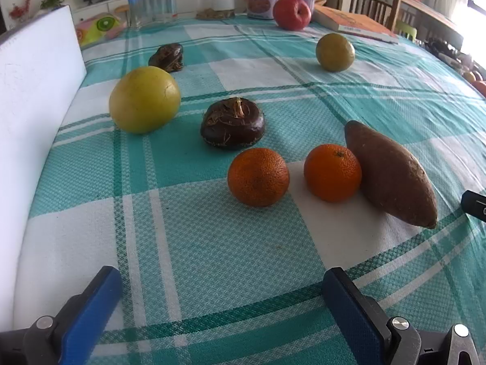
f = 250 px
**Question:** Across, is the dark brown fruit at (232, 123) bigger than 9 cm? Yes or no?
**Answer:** No

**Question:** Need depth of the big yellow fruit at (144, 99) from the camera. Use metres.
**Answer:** 0.152 m

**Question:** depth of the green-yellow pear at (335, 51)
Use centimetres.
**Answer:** 23.2 cm

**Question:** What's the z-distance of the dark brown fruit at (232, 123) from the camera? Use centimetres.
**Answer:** 15.1 cm

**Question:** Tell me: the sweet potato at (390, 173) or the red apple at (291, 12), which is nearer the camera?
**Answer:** The sweet potato

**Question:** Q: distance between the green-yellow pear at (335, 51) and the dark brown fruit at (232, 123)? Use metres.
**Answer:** 0.193 m

